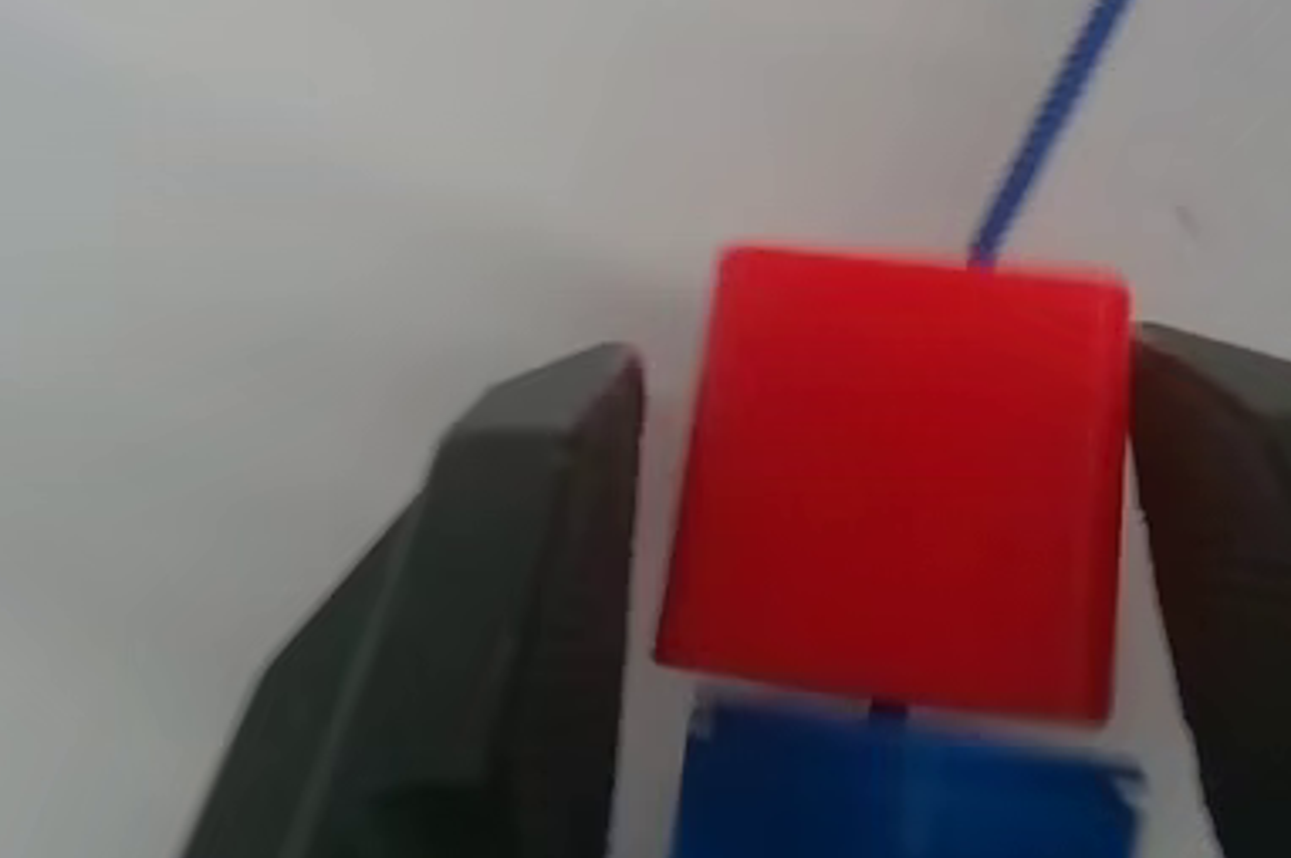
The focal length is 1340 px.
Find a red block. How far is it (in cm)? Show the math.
Position in the image: (904, 494)
Endpoints: (881, 698), (920, 264)
Apparent span = √((920 − 881)² + (698 − 264)²) = 436 px
Actual span ≈ 2.9 cm
Distance from the camera = focal length × actual span / apparent span = 1340 × 2.9 / 436 = 8.9 cm
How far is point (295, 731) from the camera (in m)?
0.063
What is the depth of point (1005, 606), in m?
0.084
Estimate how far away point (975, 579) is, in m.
0.085
